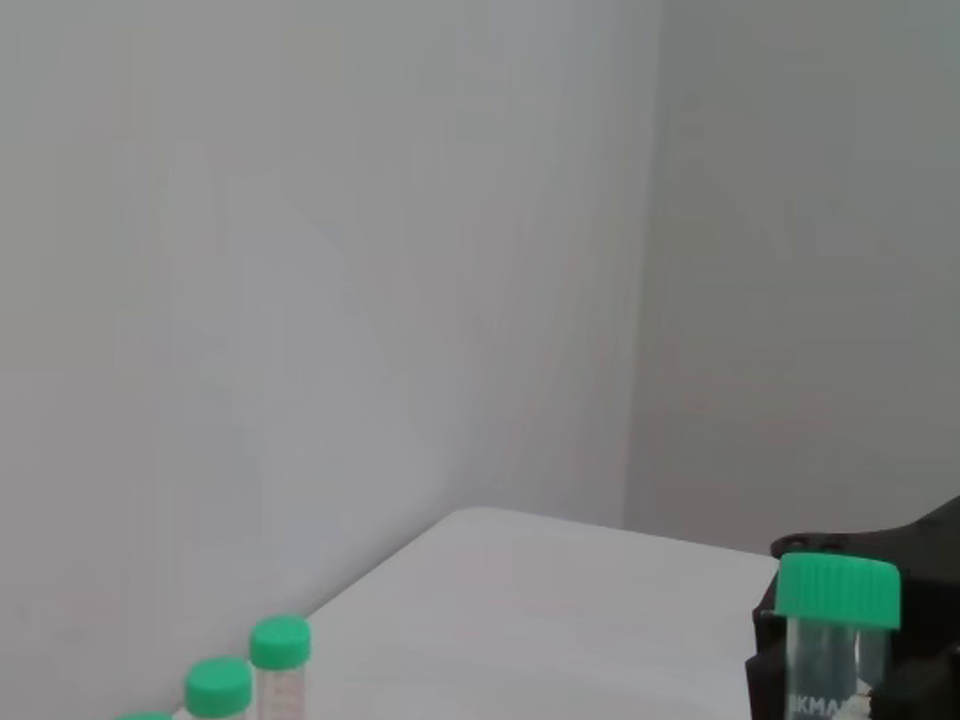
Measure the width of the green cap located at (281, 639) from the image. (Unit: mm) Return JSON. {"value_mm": 22}
